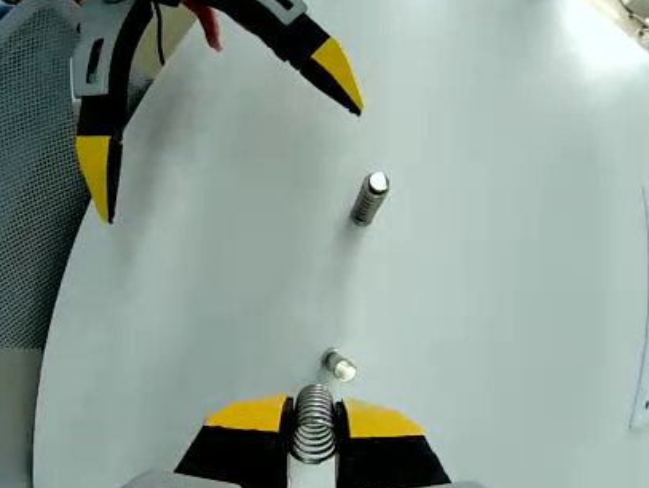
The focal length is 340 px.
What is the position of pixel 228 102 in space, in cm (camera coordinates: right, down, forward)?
(-8.0, -12.0, 26.2)

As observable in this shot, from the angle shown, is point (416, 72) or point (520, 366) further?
point (416, 72)

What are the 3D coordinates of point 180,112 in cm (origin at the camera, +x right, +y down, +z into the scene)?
(-12.3, -11.3, 25.7)

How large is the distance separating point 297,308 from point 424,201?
12.5 centimetres

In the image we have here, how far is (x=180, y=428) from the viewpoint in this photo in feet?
0.645

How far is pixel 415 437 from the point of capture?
78mm

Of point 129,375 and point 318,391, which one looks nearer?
point 318,391

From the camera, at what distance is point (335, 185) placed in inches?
9.84

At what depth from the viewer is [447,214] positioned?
0.252 metres

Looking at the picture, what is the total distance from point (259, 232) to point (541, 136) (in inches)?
11.53

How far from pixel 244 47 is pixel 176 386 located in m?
0.301

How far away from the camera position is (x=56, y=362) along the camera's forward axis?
19.5 cm

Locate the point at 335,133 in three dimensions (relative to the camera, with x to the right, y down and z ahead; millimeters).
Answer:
(10, -89, 262)

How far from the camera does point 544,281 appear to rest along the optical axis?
0.245 m

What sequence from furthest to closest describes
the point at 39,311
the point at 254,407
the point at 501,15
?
the point at 501,15, the point at 39,311, the point at 254,407

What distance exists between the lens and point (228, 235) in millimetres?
234

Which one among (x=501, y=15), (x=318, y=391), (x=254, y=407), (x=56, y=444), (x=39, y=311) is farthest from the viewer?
(x=501, y=15)

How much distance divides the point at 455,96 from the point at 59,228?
0.393 meters

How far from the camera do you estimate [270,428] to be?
80 millimetres

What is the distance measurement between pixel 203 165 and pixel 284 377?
16.8 centimetres

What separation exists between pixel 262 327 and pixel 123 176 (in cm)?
16.7

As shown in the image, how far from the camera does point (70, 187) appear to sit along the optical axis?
0.247 meters

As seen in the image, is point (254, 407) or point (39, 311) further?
point (39, 311)
